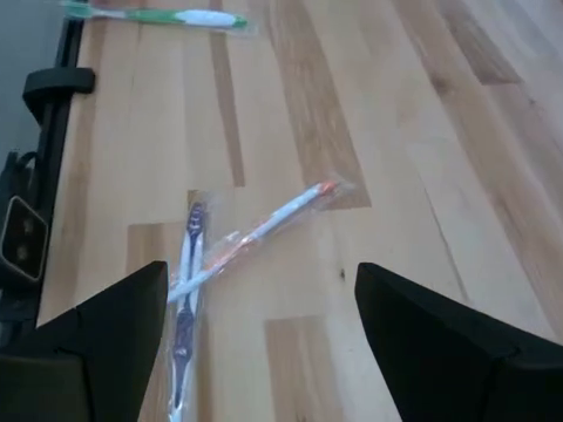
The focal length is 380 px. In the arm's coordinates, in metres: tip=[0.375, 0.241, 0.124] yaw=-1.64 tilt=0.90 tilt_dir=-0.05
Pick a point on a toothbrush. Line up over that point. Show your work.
Toothbrush: pixel (170, 18)
Where the gripper would land: (252, 360)
Offset right in the image: about -0.071 m
Offset up in the image: about 0.325 m
Image right, in the arm's axes = (cos(yaw), sin(yaw)) = (cos(-1.64), sin(-1.64)) = (-0.069, -0.998)
Image up, in the arm's axes = (-sin(yaw), cos(yaw)) = (0.998, -0.069)
Move = offset right * image right + offset up * image up = -0.071 * (-0.069, -0.998) + 0.325 * (0.998, -0.069) = (0.329, 0.048) m
Goal = tip + move = (0.375, 0.241) + (0.329, 0.048) = (0.704, 0.289) m
Length of the move = sqrt(0.329^2 + 0.048^2) = 0.332 m
Lined up before the move (within 0.02 m)? 0.332 >= 0.02, so no
